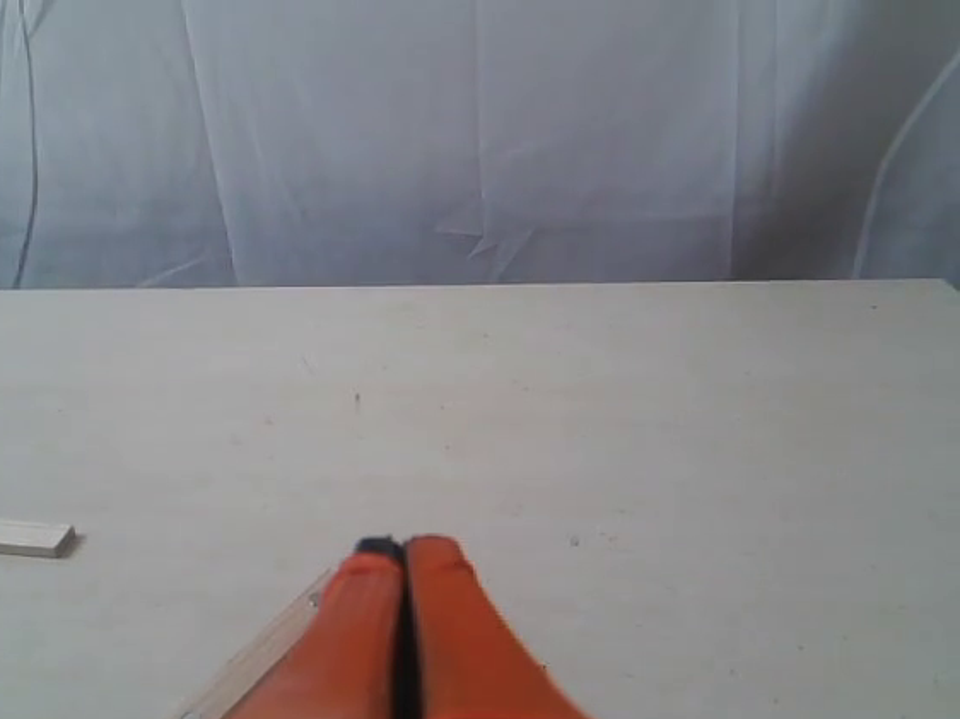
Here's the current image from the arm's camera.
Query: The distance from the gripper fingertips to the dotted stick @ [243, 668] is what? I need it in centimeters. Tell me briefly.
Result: The distance separating the dotted stick @ [243, 668] from the fingertips is 26.8cm.
